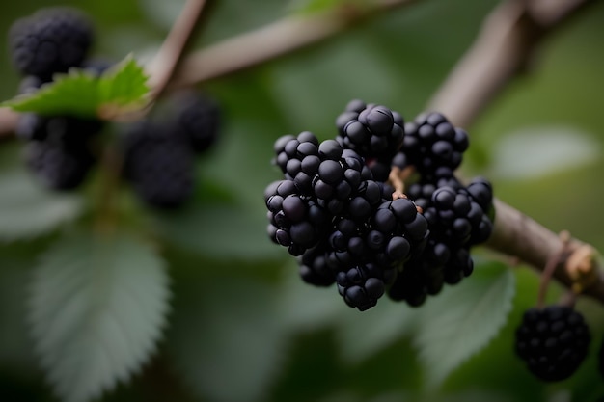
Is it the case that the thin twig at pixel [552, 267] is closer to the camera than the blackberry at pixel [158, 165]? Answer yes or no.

yes

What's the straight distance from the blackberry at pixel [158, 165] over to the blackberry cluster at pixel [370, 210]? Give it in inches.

about 4 in

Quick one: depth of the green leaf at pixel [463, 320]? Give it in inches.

about 9 in

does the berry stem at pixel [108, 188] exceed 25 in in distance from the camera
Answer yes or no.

no

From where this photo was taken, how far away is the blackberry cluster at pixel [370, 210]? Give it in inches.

about 8 in

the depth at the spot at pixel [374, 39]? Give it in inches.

about 15 in

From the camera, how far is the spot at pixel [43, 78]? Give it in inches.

about 11 in

